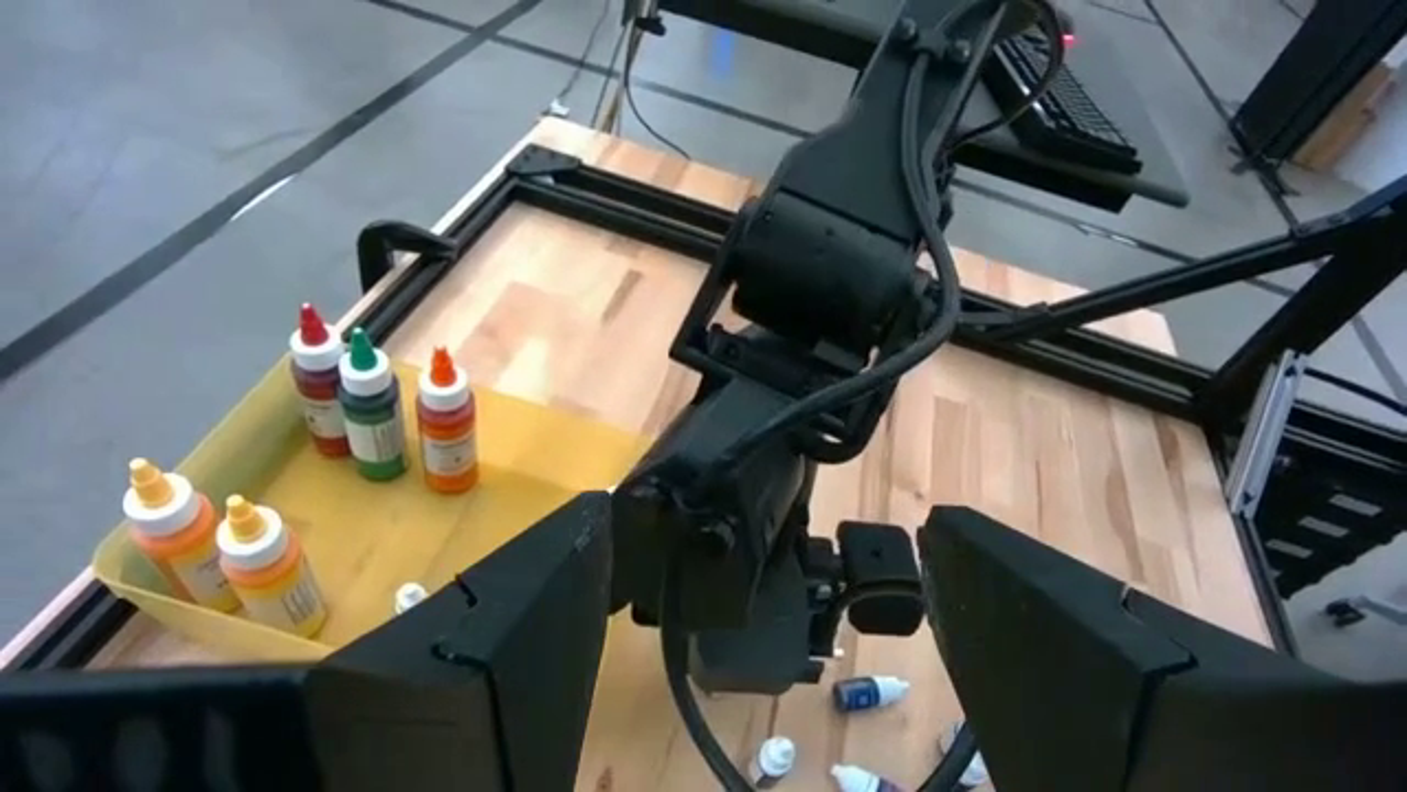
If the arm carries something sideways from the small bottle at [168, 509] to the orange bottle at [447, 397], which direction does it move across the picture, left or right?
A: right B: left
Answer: A: right
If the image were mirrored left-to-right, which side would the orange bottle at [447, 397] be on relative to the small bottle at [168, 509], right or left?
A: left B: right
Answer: A: left
